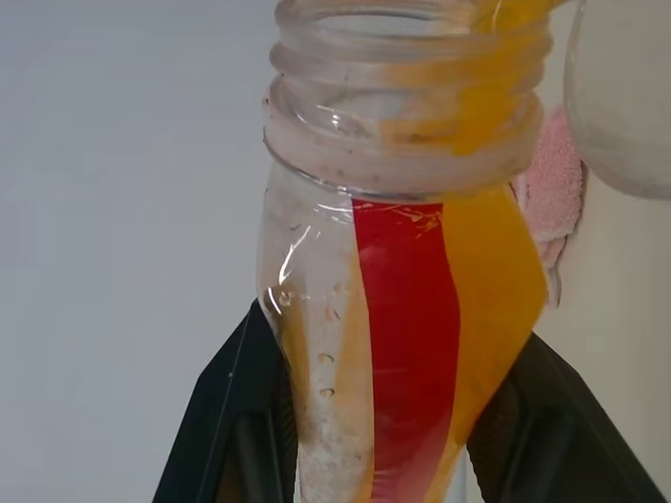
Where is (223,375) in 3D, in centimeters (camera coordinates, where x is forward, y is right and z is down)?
(6.5, -1.8, 1.9)

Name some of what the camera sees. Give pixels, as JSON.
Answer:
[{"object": "bottle", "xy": [404, 315]}]

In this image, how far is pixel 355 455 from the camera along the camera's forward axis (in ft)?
0.23

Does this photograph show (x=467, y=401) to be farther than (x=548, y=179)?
No

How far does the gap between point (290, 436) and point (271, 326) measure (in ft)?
0.06

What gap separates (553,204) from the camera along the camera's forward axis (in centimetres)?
30.9

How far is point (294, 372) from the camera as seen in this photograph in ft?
0.23

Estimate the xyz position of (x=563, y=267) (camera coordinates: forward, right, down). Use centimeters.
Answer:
(32.9, 18.0, 0.9)

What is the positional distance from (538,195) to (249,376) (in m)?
0.31

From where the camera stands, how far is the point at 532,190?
32.1cm

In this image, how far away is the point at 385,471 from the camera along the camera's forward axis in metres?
0.07

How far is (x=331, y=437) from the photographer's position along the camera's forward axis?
0.07m

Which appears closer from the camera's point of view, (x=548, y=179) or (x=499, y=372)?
(x=499, y=372)

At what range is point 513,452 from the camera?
0.216 ft

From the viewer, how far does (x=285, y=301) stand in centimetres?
7.3

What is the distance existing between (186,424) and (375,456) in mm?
32
